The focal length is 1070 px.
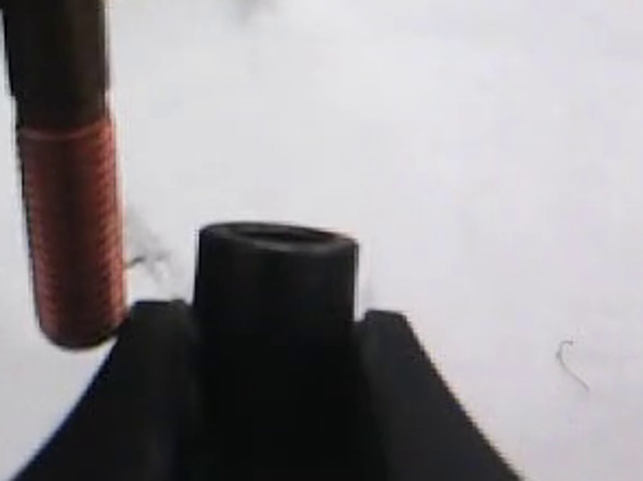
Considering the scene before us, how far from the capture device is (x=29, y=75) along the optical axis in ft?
0.317

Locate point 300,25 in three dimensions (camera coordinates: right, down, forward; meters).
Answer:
(-0.012, -0.131, 0.639)

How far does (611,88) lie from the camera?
0.561 metres

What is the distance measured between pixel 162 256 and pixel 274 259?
0.344 meters

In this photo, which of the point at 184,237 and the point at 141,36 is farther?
the point at 141,36

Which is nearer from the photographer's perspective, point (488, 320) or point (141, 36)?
point (488, 320)

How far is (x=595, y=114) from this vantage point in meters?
0.540

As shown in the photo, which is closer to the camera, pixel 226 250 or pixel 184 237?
pixel 226 250

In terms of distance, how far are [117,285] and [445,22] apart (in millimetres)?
546

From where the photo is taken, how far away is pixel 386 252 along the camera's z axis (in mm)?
451

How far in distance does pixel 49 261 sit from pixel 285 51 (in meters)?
0.512

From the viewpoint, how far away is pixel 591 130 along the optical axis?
0.527 meters

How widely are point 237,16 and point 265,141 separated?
0.154m

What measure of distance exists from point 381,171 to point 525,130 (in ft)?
0.262

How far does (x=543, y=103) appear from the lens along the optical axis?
0.550 meters

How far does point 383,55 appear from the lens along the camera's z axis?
0.600 meters

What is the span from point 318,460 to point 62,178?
0.132 ft

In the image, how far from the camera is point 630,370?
0.393 meters

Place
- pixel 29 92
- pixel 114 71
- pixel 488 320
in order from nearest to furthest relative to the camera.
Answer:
pixel 29 92, pixel 488 320, pixel 114 71

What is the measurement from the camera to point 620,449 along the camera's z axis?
1.194ft

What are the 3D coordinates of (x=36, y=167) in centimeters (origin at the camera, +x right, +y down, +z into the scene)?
(-2.8, -0.7, 10.3)

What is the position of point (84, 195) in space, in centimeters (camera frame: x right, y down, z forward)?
(-2.4, -0.4, 10.6)

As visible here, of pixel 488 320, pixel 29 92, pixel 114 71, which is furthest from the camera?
pixel 114 71
